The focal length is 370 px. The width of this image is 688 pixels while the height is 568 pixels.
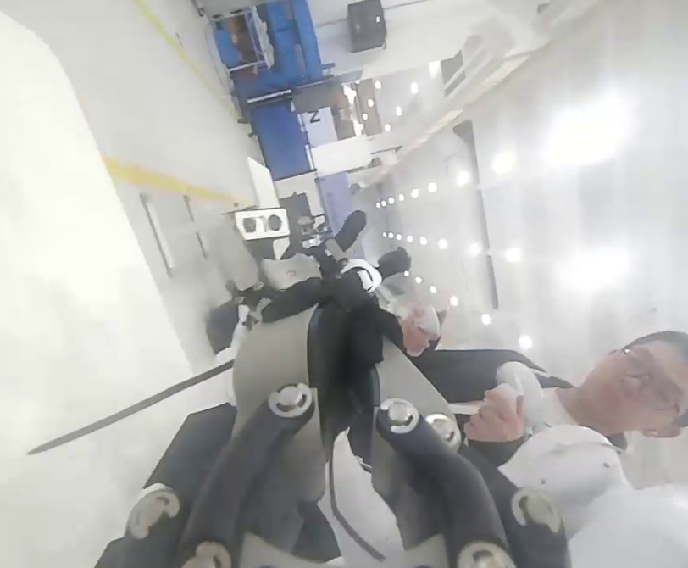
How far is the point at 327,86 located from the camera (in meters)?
5.596

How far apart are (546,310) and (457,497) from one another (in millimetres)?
7141

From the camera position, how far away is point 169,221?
2.443 metres

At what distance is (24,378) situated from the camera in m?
0.367

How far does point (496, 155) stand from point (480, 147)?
37.6cm

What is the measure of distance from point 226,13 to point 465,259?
502.5 centimetres

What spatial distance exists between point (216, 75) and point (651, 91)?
525.4cm

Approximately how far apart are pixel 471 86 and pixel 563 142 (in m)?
1.663

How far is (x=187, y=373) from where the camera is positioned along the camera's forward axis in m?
0.697

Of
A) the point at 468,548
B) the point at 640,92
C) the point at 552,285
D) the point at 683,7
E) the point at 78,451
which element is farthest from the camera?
the point at 552,285

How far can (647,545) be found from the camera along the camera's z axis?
0.898 feet

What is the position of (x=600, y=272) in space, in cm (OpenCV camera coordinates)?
(376.2, -12.7, 545.4)

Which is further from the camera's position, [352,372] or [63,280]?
[63,280]

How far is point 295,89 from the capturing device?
18.168 feet

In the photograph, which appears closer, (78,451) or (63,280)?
(78,451)

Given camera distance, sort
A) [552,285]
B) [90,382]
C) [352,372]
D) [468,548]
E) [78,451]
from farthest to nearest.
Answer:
[552,285] → [90,382] → [78,451] → [352,372] → [468,548]

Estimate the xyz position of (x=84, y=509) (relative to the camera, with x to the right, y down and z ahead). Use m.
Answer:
(-0.270, 0.238, 0.381)

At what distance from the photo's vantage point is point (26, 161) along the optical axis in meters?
0.461

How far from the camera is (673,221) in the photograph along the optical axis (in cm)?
459.2

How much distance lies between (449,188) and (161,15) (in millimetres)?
4863

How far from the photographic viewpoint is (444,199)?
22.686 feet

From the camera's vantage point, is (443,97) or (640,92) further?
(443,97)

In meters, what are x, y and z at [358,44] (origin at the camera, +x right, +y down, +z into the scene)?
(0.216, -3.140, 5.367)
